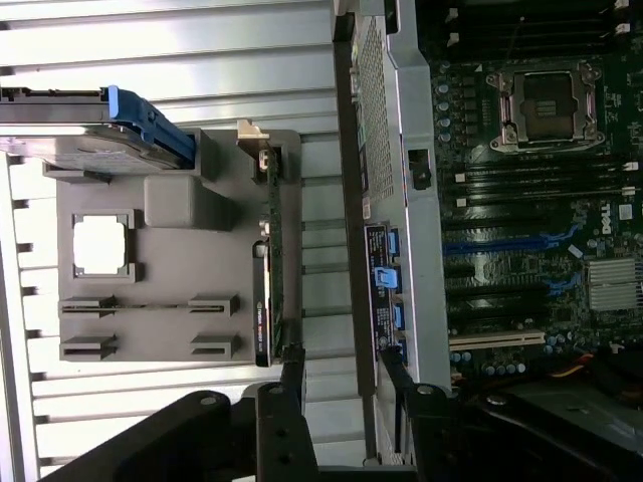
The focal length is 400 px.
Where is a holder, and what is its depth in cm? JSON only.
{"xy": [171, 201], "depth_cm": 21.4}
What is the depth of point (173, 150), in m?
0.277
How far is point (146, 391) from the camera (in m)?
0.365
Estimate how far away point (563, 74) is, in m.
0.338
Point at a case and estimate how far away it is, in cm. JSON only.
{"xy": [402, 201], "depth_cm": 19.8}
